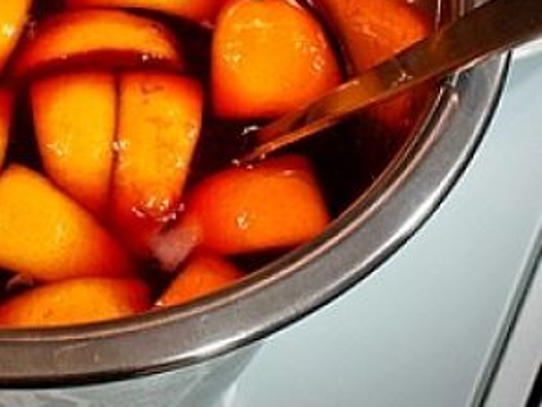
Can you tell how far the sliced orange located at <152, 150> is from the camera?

55.6 cm.

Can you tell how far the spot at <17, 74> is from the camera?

58.7 cm.

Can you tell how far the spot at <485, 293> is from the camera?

59.5 cm.

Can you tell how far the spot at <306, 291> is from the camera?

45.2 cm.

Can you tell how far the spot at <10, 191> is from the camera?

55.0 cm.

